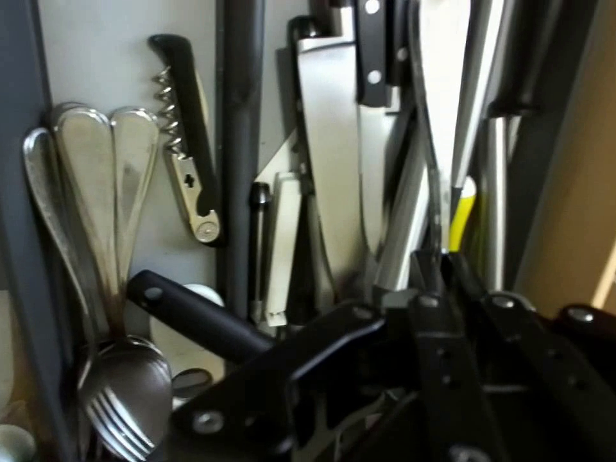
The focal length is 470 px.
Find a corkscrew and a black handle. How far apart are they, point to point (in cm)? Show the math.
Corkscrew: pixel (183, 129), depth ≈ 26.5 cm
Black handle: pixel (189, 313), depth ≈ 29.6 cm
Offset across the image ≈ 10.9 cm
Depth offset = 29.6 − 26.5 = 3.1 cm
Distance = √(offset across the image² + depth offset²) = √(10.9² + 3.1²) = 11.3 cm
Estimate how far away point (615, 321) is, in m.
0.117
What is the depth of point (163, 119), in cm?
26.4
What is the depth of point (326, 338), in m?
0.109
